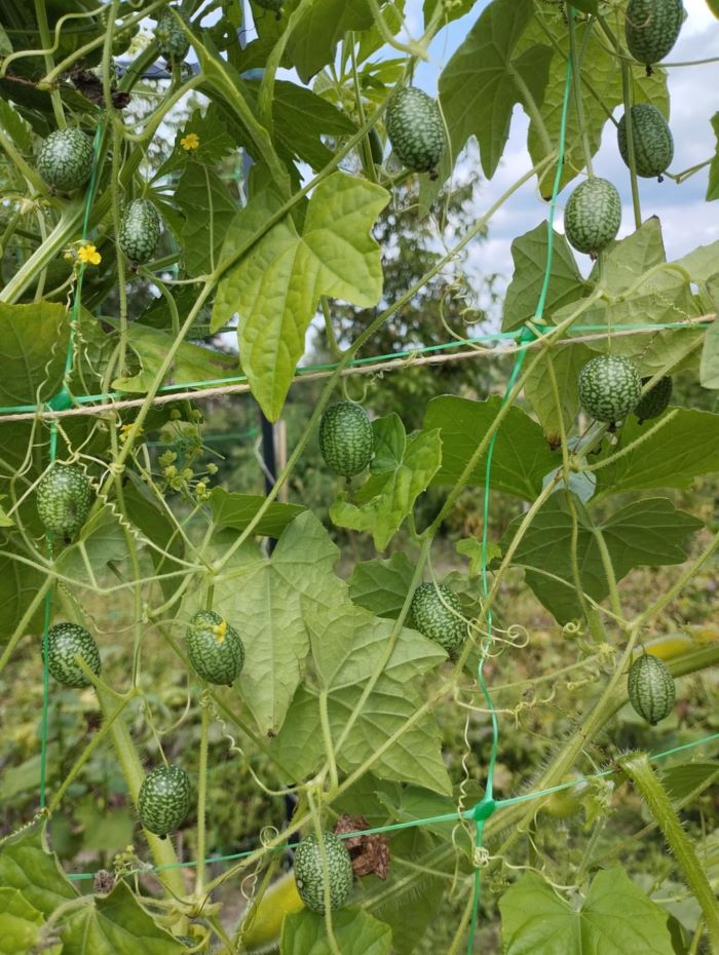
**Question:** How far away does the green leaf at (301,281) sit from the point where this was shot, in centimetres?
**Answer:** It's 42.0 centimetres away.

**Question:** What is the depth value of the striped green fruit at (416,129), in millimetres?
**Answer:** Its depth is about 413 millimetres.

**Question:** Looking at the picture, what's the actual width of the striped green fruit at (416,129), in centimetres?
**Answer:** Probably around 1.7 centimetres.

